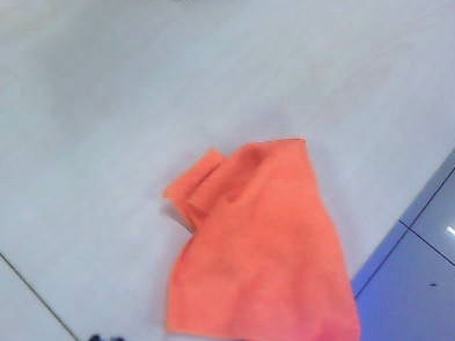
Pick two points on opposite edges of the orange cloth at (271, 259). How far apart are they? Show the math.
Real span ~ 14.4 cm
Edges: (172, 274), (340, 250)
Span in the image = sqrt((340 - 172)**2 + (274 - 250)**2) = 170 px
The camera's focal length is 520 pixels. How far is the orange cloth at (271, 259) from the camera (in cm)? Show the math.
Distance from the camera = focal length * real span / span in the image = 520 * 14.4 / 170 = 44.0 cm
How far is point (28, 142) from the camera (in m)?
0.500
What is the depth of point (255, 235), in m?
0.456
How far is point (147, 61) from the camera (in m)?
0.553
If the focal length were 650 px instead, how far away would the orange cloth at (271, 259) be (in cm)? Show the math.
Distance from the camera = focal length * real span / span in the image = 650 * 14.4 / 170 = 55.1 cm
